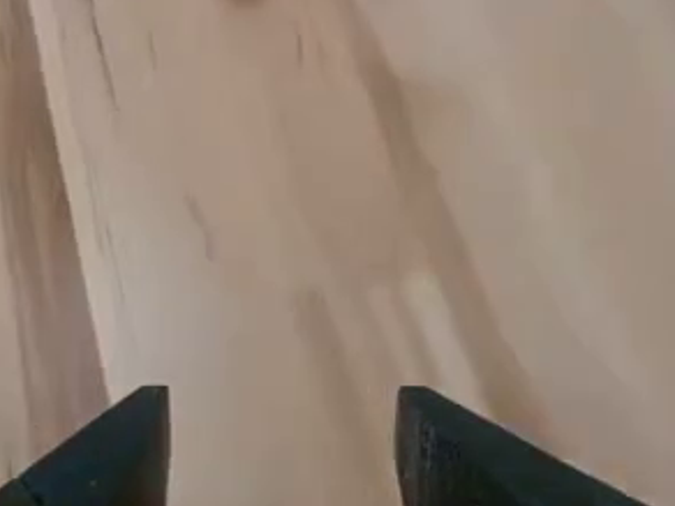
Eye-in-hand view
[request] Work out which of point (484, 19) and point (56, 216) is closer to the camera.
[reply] Point (56, 216).
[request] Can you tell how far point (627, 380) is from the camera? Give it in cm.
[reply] ~21.0 cm.
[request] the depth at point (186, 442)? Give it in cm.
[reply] ~17.1 cm.
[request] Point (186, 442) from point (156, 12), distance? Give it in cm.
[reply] ~12.7 cm.
